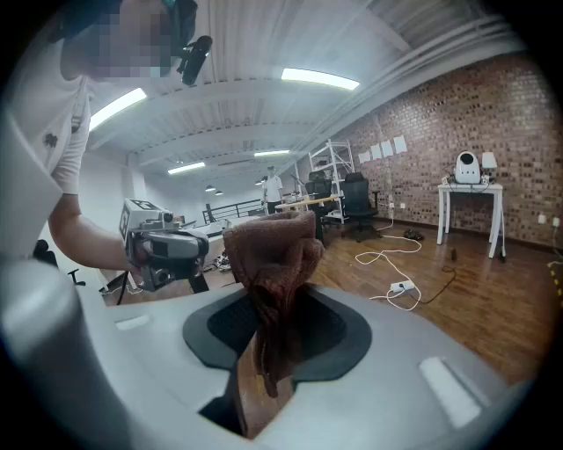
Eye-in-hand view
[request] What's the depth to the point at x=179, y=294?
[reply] approx. 45.9 in
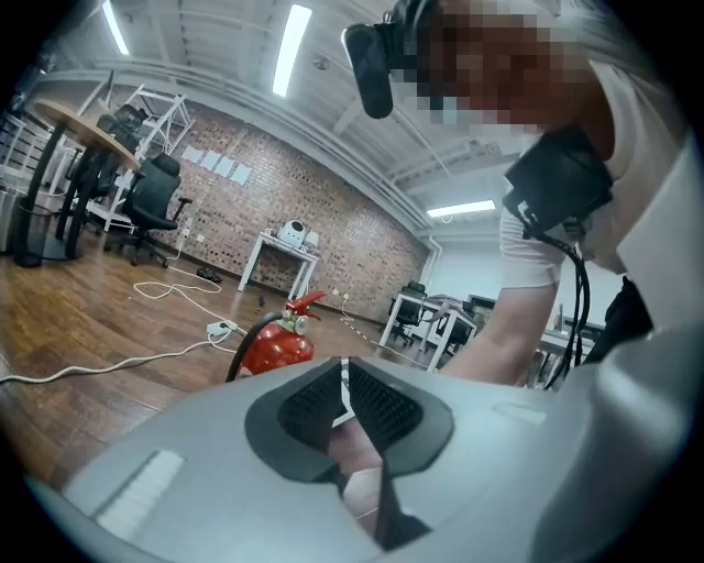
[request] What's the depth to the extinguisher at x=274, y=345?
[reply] approx. 8.3 in
